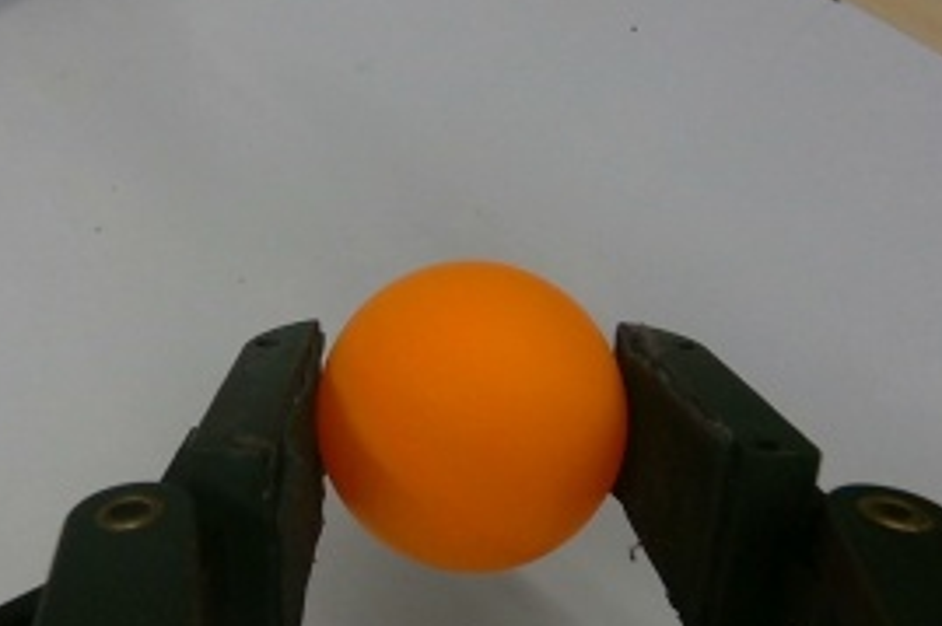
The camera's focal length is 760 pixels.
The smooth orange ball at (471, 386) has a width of 1.4 inches.
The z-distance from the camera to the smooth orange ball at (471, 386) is 3.1 inches.
